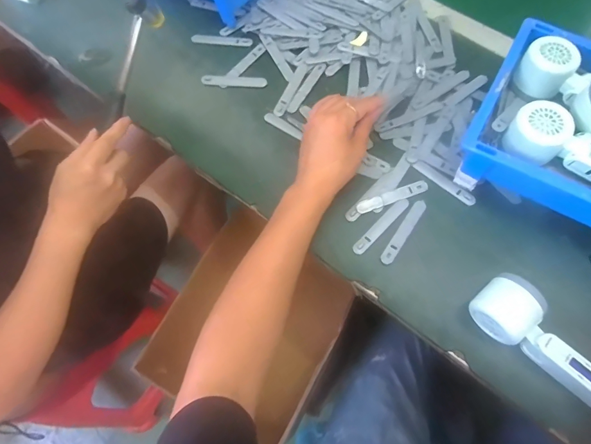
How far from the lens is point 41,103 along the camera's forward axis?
3.938ft

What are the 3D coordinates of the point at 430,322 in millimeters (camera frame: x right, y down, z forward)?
(152, 112, 419)

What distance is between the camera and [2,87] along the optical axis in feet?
3.66

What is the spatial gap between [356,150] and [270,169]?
0.388 feet

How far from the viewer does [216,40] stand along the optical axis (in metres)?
0.58

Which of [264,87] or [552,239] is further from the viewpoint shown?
[264,87]

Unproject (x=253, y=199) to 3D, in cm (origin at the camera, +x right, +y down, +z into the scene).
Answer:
(-5.2, -2.8, 48.8)

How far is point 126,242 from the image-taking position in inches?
25.52

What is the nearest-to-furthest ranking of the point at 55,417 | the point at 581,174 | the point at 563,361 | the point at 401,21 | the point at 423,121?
the point at 563,361 < the point at 581,174 < the point at 423,121 < the point at 401,21 < the point at 55,417

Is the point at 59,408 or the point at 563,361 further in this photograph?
the point at 59,408

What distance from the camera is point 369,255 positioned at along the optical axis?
446 millimetres

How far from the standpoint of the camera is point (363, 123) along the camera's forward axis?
0.45 meters

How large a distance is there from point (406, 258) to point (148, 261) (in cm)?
45.0

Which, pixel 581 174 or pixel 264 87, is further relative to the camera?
pixel 264 87

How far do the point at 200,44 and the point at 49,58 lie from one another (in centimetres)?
23.1

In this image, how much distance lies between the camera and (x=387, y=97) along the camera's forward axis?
0.52 m

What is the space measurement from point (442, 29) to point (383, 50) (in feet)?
0.35

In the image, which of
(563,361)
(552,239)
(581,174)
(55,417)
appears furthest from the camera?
(55,417)

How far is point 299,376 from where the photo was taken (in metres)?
0.87

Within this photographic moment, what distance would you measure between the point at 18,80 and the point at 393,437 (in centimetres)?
130.0

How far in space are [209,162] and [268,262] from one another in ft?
0.59

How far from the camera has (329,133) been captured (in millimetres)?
420

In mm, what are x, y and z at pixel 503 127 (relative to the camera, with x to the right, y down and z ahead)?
(230, -104, 408)
